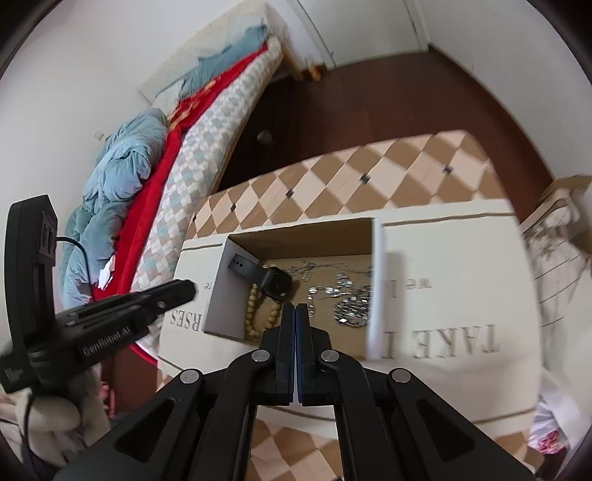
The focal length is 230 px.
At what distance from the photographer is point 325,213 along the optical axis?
12.00 inches

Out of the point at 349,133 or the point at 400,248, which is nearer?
the point at 400,248

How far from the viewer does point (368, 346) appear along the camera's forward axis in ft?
0.48

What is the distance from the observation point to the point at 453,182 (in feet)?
0.76

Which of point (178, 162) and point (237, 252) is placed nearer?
point (237, 252)

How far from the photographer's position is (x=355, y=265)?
0.833ft

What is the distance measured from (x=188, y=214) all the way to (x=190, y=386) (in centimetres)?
54.9

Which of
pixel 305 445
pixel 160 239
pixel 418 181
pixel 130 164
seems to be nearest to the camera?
pixel 305 445

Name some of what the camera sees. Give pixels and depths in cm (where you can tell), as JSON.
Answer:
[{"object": "chains", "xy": [352, 303]}, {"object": "paper bag", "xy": [555, 252]}, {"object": "box", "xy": [376, 289], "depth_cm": 16.4}, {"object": "watch", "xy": [276, 283], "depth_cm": 25.4}]

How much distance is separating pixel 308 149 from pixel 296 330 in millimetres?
1142

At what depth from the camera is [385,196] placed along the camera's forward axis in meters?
0.27

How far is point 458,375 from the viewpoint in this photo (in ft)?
0.50

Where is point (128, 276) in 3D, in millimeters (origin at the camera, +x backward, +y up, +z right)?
(-441, -59, -399)

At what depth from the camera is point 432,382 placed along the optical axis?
0.16 m

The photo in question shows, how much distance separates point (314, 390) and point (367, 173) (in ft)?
0.98

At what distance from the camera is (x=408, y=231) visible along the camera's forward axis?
0.786 feet

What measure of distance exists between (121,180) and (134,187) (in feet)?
0.19

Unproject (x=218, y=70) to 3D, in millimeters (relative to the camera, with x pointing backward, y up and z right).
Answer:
(-1189, 1302, -545)
